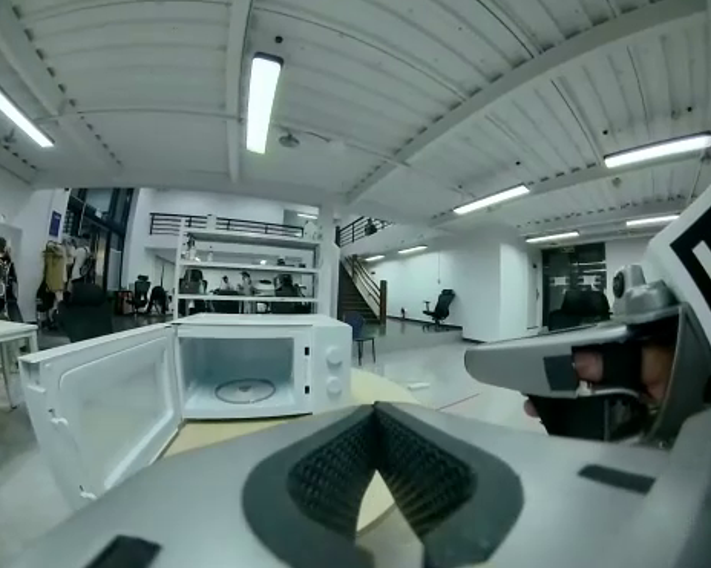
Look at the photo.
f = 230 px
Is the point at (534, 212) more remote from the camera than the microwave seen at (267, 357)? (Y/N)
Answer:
Y
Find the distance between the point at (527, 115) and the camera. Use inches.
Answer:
Approximately 65.7 inches
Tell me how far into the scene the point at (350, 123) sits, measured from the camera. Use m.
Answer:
Approximately 2.227 metres
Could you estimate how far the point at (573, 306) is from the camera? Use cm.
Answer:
Approximately 119.7 centimetres
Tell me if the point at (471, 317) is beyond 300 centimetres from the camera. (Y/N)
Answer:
Y
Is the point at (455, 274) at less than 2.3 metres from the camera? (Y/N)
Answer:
N
